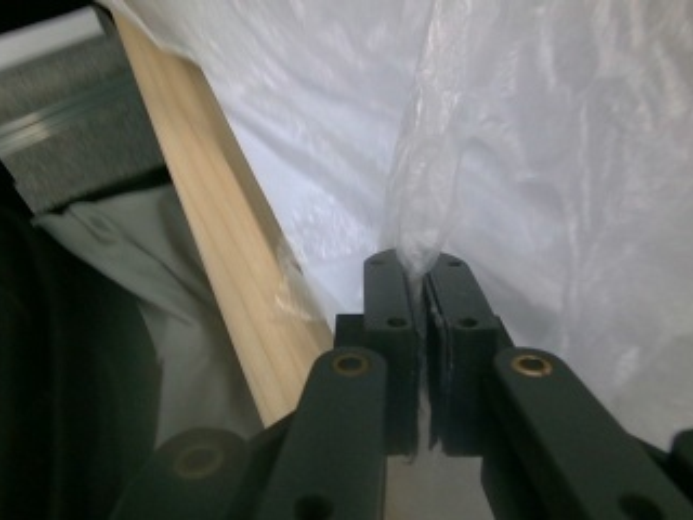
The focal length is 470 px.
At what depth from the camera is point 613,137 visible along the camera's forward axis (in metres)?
0.175

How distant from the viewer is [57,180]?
3.795ft

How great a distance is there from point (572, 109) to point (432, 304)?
5.36 inches

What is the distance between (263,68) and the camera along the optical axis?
0.615 feet

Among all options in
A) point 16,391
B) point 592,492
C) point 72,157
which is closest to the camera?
point 592,492

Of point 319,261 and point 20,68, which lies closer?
point 319,261

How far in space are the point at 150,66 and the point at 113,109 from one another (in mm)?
1208

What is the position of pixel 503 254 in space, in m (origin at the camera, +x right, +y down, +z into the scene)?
(0.053, -0.002, 0.156)

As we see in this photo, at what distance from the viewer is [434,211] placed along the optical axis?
0.128 metres

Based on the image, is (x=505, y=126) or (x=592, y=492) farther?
(x=505, y=126)

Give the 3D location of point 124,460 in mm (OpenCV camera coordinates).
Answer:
(-108, 98, 234)

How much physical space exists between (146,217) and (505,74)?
0.750 feet

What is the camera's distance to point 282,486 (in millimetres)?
48

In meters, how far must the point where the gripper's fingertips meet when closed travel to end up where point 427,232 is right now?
0.017

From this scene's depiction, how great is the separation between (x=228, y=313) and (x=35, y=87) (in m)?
1.535

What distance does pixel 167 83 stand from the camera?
0.681ft

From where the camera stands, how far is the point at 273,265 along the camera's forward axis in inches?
5.77

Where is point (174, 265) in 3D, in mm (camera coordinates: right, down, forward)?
(-102, 3, 286)

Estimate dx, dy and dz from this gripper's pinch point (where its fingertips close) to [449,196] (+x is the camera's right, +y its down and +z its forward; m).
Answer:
(0.015, -0.025, 0.023)

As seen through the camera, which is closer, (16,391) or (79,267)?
(16,391)

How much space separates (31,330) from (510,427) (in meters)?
0.255

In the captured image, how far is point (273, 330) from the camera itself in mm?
132

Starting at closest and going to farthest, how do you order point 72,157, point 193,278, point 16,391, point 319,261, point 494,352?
point 494,352
point 319,261
point 16,391
point 193,278
point 72,157

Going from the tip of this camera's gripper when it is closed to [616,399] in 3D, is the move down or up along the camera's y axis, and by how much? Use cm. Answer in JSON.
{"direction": "down", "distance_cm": 3.4}

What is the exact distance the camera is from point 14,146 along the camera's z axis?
1.232m

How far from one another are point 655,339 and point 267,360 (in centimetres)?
11.6

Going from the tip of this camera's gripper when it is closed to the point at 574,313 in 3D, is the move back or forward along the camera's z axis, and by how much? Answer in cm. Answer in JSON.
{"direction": "forward", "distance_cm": 3.3}
